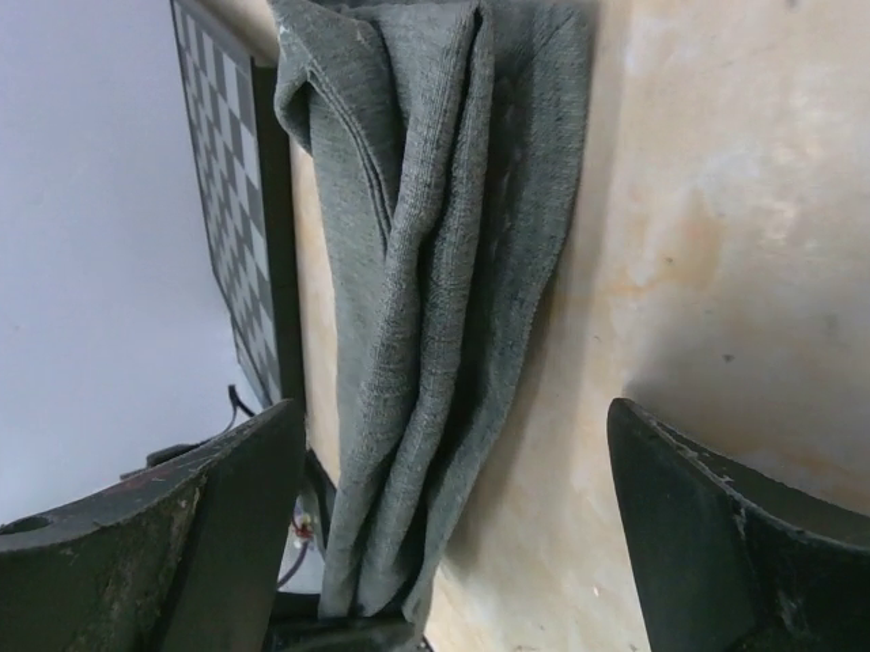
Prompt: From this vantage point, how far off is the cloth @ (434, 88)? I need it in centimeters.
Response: 14.2 cm

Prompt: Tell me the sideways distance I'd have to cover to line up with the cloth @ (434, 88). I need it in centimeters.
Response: Left 0.5 cm

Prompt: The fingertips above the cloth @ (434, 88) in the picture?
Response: No

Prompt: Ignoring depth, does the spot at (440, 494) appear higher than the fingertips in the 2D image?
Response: No

